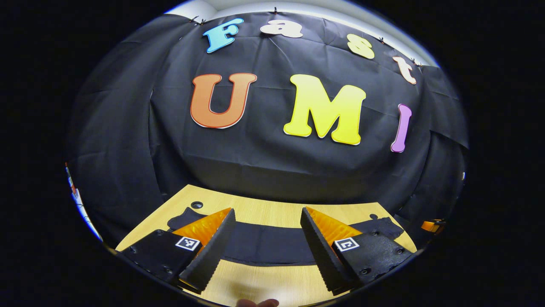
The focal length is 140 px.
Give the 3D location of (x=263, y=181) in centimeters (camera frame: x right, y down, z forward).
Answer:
(-3.8, 12.7, 58.5)

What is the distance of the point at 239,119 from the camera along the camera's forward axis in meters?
0.53

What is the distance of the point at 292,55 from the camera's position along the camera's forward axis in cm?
43.4

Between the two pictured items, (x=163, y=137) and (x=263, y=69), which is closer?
(x=263, y=69)

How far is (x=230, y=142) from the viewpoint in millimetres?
550

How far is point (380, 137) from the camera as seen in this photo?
50.5 cm

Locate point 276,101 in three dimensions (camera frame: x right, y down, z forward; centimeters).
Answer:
(1.8, -25.0, 50.6)

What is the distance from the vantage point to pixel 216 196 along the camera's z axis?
22.13 inches

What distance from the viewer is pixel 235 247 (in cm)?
30.1

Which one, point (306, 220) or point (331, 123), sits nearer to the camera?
point (306, 220)

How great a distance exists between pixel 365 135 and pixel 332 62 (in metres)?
0.41

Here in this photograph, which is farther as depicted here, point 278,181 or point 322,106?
point 278,181

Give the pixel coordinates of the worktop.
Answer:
(263,285)

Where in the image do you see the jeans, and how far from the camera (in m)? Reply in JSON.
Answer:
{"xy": [268, 247], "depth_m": 0.320}

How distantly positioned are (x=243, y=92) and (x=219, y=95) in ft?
0.38

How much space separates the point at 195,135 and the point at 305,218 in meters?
0.60

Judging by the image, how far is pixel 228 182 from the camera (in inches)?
23.57

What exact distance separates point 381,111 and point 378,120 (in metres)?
0.06

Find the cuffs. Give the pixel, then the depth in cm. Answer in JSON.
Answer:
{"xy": [180, 219], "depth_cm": 34.8}

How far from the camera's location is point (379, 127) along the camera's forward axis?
1.618ft
